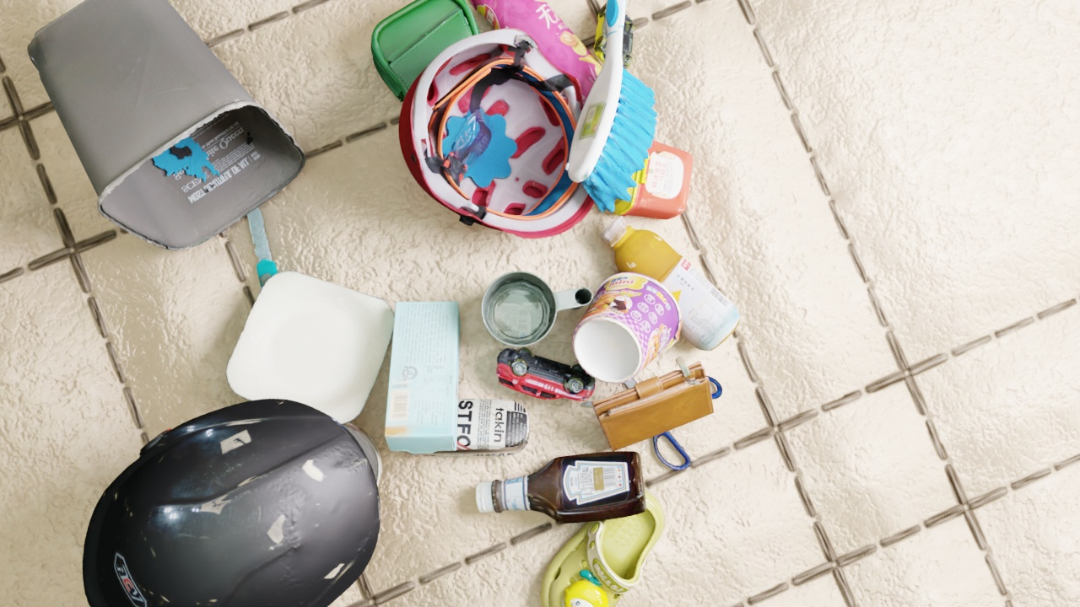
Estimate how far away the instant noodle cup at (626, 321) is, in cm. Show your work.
Edge pixels: (578, 362), (667, 290)
True size ≈ 13.0 cm
Size in pixels = √((667 − 578)² + (362 − 290)²) = 114 px
Focal length ≈ 770 px
Depth = focal length × true size / size in pixels = 770 × 13.0 / 114 = 87.8 cm
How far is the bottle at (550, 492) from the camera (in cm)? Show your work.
Edge pixels: (475, 498), (643, 482)
True size ≈ 19.6 cm
Size in pixels = √((643 − 475)² + (498 − 482)²) = 169 px
Depth = focal length × true size / size in pixels = 770 × 19.6 / 169 = 89.3 cm
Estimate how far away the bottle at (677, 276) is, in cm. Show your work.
Edge pixels: (609, 223), (725, 339)
True size ≈ 19.5 cm
Size in pixels = √((725 − 609)² + (339 − 223)²) = 164 px
Depth = focal length × true size / size in pixels = 770 × 19.5 / 164 = 91.6 cm
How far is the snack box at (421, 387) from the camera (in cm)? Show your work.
Edge pixels: (426, 301), (420, 454)
True size ≈ 17.4 cm
Size in pixels = √((426 − 420)² + (454 − 301)²) = 153 px
Depth = focal length × true size / size in pixels = 770 × 17.4 / 153 = 87.6 cm
